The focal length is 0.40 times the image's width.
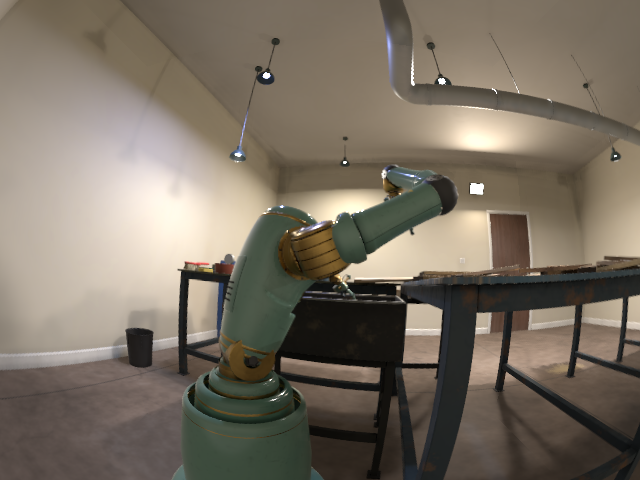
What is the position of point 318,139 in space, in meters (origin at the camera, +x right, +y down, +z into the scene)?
(-0.023, -1.527, 3.690)

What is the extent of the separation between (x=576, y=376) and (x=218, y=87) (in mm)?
4572

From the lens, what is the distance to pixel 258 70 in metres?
2.218

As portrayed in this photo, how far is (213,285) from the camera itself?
2871 mm

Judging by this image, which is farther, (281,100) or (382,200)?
(382,200)

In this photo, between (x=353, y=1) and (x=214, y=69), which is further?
(x=214, y=69)

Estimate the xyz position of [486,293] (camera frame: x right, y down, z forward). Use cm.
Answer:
(28.3, 9.1, 36.5)

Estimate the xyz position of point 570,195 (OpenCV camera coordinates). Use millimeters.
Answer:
(4869, -865, 3224)

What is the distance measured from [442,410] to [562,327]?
480.9 cm

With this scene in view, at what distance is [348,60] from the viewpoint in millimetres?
2098

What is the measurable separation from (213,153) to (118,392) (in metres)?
2.651

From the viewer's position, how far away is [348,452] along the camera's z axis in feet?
2.838

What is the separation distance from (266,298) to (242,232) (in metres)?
3.212

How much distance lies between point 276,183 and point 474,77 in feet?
12.032

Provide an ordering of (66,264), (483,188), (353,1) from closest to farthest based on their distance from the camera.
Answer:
1. (66,264)
2. (353,1)
3. (483,188)

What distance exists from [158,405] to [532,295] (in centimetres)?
165.8

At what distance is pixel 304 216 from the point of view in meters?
0.563

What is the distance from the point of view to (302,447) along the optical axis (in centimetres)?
43.9

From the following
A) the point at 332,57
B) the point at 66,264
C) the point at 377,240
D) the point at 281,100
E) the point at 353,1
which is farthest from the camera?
the point at 281,100

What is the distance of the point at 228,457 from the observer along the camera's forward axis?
1.143 ft

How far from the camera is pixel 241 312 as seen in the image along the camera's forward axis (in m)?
0.485

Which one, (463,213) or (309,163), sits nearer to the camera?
(463,213)

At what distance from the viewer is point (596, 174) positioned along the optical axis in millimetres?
2502
